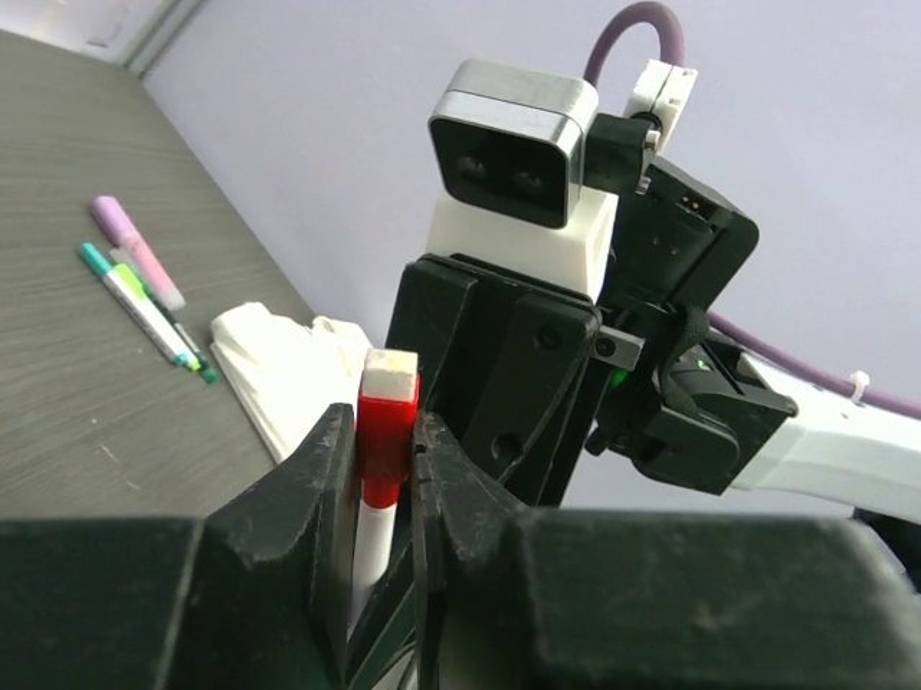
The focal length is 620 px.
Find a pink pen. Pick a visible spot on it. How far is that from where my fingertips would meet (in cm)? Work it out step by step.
Where the fingertips would meet: at (380, 423), depth: about 14.9 cm
Pink pen: at (110, 214), depth: about 53.3 cm
Ahead = object depth - fingertip depth = 53.3 - 14.9 = 38.4 cm
Right of the fingertips: about -24.0 cm
Down from the fingertips: about -13.3 cm
Straight-line distance = sqrt(ahead^2 + right^2 + down^2) = sqrt(38.4^2 + (-24.0)^2 + (-13.3)^2) = 47.2 cm
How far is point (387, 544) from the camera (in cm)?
15.7
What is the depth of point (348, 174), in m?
0.744
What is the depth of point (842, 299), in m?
0.610
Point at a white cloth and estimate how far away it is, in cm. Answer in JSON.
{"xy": [287, 362], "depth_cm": 57.5}
